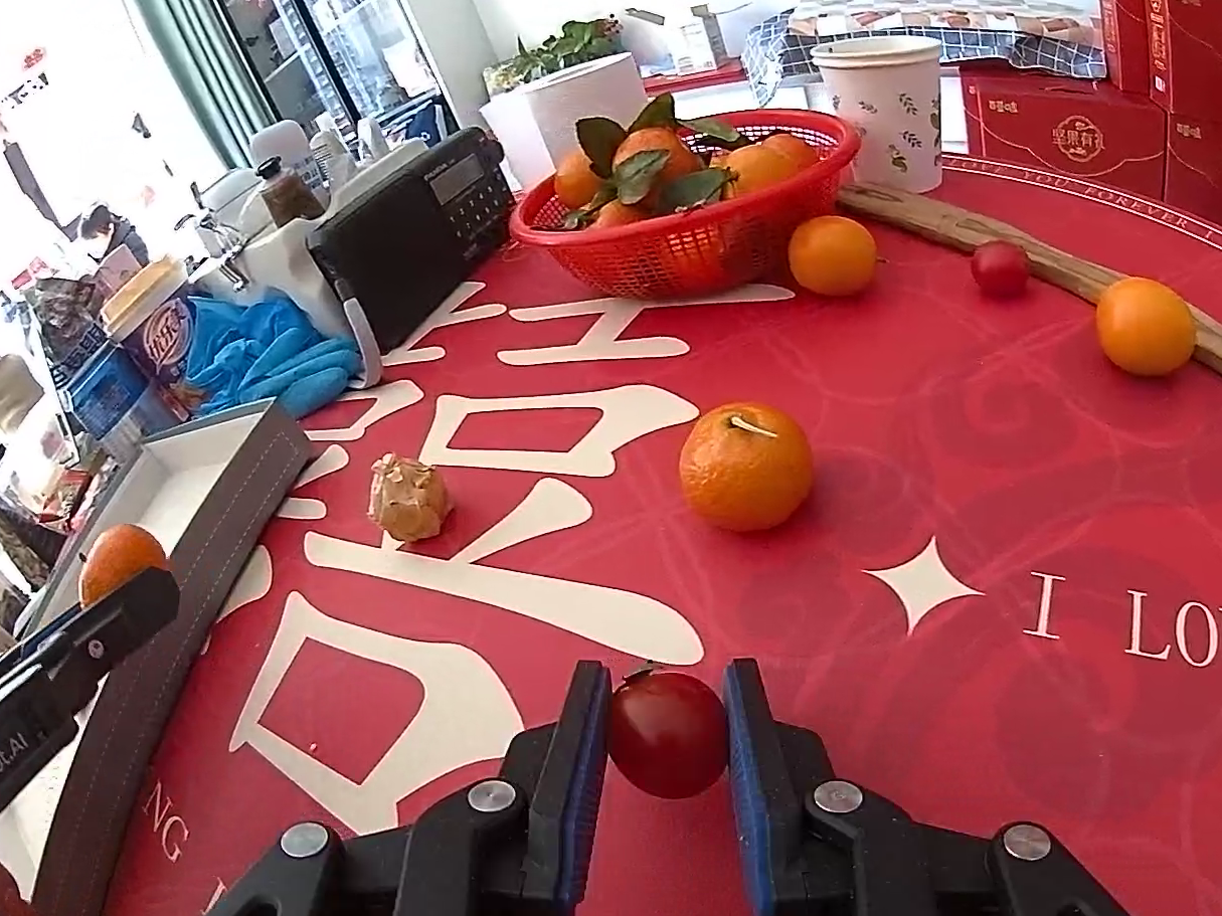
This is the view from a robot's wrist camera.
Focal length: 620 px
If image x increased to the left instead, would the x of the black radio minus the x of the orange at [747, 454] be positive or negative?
positive

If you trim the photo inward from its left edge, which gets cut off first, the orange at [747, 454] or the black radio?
the black radio

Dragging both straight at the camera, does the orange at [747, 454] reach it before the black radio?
yes

